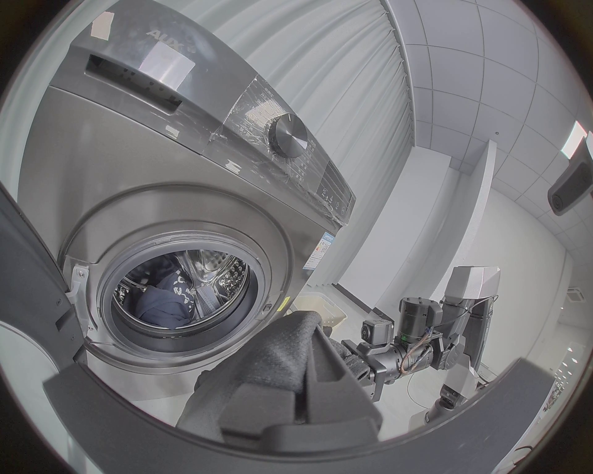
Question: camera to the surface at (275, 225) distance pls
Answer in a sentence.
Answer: The z-distance from the camera to the surface at (275, 225) is 27.7cm.

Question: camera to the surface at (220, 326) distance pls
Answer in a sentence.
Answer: The z-distance from the camera to the surface at (220, 326) is 36.3cm.

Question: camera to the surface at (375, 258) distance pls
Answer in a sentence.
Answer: The z-distance from the camera to the surface at (375, 258) is 229.0cm.

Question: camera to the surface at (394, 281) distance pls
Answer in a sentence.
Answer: The z-distance from the camera to the surface at (394, 281) is 218.7cm.

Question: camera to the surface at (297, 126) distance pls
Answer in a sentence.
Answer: The z-distance from the camera to the surface at (297, 126) is 19.1cm.

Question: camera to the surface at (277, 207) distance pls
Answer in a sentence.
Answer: The z-distance from the camera to the surface at (277, 207) is 25.3cm.

